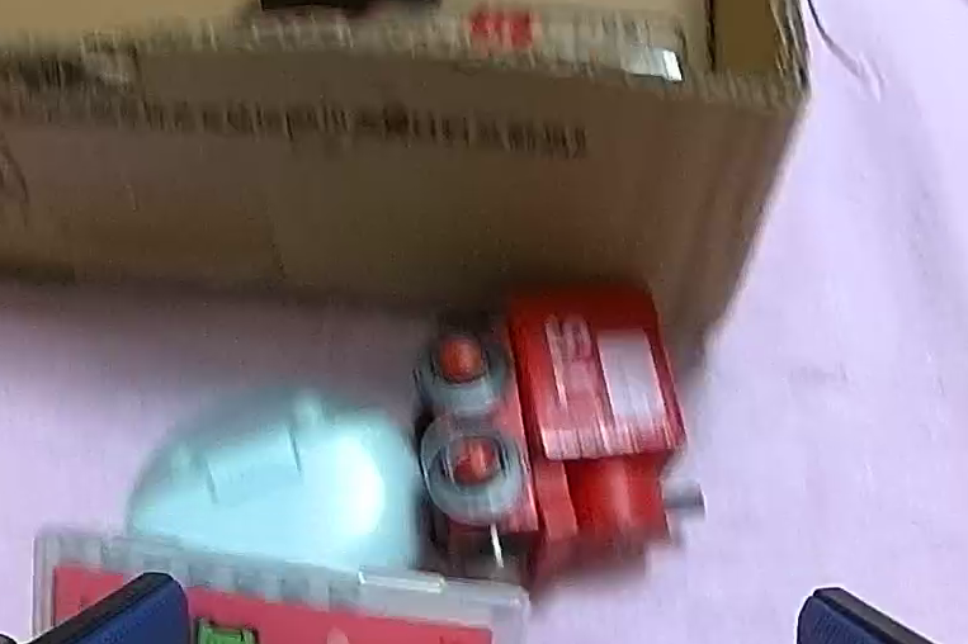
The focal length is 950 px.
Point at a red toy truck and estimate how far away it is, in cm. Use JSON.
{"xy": [546, 407], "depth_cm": 17.2}
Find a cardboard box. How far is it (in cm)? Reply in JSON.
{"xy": [131, 121], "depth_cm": 16.2}
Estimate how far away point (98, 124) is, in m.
0.164
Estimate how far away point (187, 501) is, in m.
0.167
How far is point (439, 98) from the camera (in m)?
0.151
